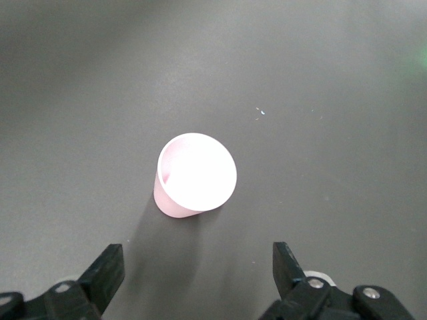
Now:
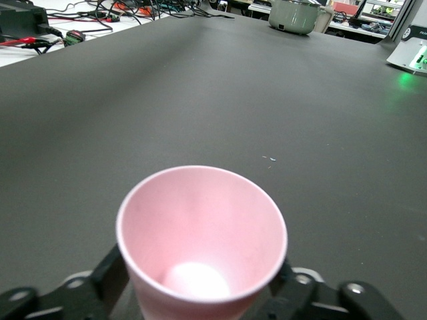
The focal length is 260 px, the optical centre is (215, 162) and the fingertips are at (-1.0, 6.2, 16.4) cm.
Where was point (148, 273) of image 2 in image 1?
[160, 175]
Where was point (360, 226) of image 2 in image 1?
[294, 180]
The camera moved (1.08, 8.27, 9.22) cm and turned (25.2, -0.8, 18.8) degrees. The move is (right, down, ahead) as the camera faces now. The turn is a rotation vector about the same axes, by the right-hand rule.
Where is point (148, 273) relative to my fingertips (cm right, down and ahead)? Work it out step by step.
In image 1: (160, 175)
Lens distortion: small
With the camera's turn undone = (160, 175) rotated by (-25.2, 0.8, -18.8) degrees = (185, 318)
Shift in y = 318 − 273 = 45 px
Pixels from centre = 318 − 162 = 156 px
Depth = (focal length × move down − pixels from centre × move ahead) ÷ shift = (260 × 8.27 − 156 × 9.22) ÷ 45 = (2150.2 − 1438.32) ÷ 45 = 711.88 ÷ 45 = 15.8 cm
Right of the camera = (x − centre x) × depth ÷ focal length = (148 − 215) × 15.8 ÷ 260 = -4.1 cm
Down from the camera = (y − centre y) × depth ÷ focal length = (273 − 162) × 15.8 ÷ 260 = 6.7 cm
Offset = (right, down, depth) − fingertips = (-4.1, 6.7, 15.8) − (-1.0, 6.2, 16.4) = (-3.1, 0.5, -0.6) cm
Between the fingers? maybe
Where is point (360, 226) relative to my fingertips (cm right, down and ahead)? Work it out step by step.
In image 1: (294, 180)
Lens distortion: small
With the camera's turn undone = (294, 180) rotated by (-25.2, 0.8, -18.8) degrees = (329, 272)
Shift in y = 272 − 226 = 46 px
Pixels from centre = 272 − 162 = 110 px
Depth = (focal length × move down − pixels from centre × move ahead) ÷ shift = (260 × 8.27 − 110 × 9.22) ÷ 46 = (2150.2 − 1014.2) ÷ 46 = 1136 ÷ 46 = 24.7 cm
Right of the camera ≈ 13.9 cm
Down from the camera ≈ 6.1 cm
Offset = (right, down, depth) − fingertips = (13.9, 6.1, 24.7) − (-1.0, 6.2, 16.4) = (14.9, -0.1, 8.3) cm
Between the fingers? no
